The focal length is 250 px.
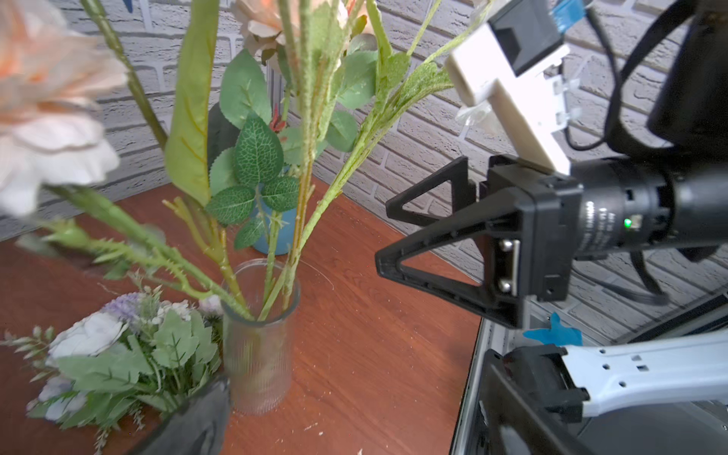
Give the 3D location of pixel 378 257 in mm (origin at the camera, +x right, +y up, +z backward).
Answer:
(13, -11, -152)

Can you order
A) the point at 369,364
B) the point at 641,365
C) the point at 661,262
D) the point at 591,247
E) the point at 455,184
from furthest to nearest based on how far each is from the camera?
the point at 661,262 > the point at 369,364 > the point at 641,365 > the point at 455,184 > the point at 591,247

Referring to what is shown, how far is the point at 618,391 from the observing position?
0.272m

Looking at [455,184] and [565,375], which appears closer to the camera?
[455,184]

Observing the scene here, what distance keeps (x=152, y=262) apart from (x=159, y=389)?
0.238 metres

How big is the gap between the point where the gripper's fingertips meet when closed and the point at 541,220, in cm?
10.3

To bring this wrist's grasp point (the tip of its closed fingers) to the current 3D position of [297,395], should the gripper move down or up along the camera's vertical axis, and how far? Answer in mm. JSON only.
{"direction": "down", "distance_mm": 155}

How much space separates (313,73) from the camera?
123 mm

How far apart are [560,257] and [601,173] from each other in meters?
0.062

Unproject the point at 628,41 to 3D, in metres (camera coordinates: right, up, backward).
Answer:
(0.388, 0.262, -0.367)

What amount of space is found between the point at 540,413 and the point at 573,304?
2.213ft

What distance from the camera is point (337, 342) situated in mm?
422

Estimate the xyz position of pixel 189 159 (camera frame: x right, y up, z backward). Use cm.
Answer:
(-9.6, 4.2, -14.5)

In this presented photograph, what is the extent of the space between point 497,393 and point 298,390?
1.124 feet

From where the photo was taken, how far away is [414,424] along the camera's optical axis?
1.214 feet

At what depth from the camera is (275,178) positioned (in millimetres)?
203

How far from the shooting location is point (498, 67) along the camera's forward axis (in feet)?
0.437

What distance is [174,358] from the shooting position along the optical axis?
299 mm

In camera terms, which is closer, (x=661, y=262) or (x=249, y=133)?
(x=249, y=133)

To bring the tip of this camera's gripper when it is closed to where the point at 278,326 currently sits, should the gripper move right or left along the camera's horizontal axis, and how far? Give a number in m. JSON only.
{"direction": "left", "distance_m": 0.069}

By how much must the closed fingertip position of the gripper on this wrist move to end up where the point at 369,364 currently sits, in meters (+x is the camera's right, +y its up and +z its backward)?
(0.020, -0.140, -0.317)

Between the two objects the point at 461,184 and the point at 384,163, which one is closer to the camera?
the point at 461,184

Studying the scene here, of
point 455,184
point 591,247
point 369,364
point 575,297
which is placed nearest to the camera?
point 591,247

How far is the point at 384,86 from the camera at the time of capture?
0.195 metres

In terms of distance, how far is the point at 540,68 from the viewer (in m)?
0.132

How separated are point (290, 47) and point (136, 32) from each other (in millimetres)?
530

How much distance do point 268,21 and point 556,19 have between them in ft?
0.512
